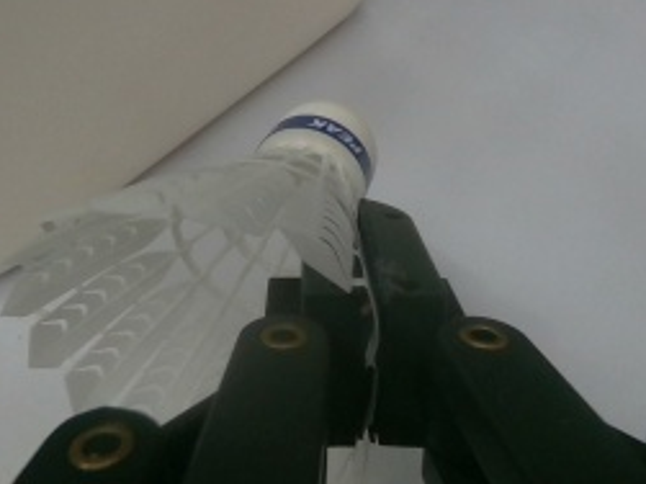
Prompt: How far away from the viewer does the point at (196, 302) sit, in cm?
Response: 13.9 cm.

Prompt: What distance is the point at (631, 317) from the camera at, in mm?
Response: 196 mm.

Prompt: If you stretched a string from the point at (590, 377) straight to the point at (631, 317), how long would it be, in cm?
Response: 2.8 cm.

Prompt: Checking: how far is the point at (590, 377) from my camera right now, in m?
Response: 0.186 m.

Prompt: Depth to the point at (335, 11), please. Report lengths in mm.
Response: 252 mm.

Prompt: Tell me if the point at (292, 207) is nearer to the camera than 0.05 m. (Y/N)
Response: N.

